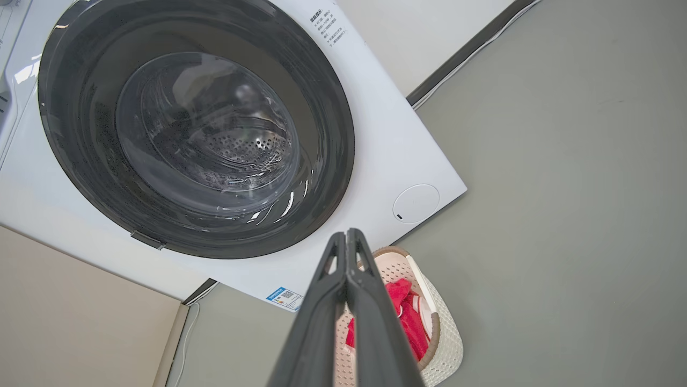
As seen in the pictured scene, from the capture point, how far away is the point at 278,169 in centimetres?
53.4

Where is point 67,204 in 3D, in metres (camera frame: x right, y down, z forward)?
(-0.515, 0.019, 0.480)

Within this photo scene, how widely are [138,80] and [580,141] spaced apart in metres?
0.807

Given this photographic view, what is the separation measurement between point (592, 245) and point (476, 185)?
25.8 centimetres

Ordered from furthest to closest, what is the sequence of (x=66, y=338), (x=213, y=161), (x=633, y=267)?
(x=66, y=338), (x=213, y=161), (x=633, y=267)

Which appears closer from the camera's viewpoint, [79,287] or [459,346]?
[459,346]

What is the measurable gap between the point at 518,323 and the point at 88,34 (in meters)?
0.764

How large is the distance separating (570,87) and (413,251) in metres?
0.537

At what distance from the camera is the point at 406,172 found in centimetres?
55.5

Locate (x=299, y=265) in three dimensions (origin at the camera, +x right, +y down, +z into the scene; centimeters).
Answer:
(-10.8, 18.2, 67.6)

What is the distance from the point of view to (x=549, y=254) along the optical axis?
45.0 centimetres

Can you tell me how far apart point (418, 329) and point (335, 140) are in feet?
1.192

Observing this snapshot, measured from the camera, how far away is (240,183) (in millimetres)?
553

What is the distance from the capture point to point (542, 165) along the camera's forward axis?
0.549 metres

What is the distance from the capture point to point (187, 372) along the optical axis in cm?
118.0

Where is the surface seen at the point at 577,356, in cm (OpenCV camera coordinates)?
(32.4, 22.4, 35.2)

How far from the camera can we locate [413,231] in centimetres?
69.0

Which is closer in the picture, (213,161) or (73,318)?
(213,161)

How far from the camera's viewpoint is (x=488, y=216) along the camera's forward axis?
56.9 cm

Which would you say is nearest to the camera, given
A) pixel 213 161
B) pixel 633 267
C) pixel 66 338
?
pixel 633 267

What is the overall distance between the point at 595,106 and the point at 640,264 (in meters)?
0.352

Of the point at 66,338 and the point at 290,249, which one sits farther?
the point at 66,338

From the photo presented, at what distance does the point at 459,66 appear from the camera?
0.978 meters
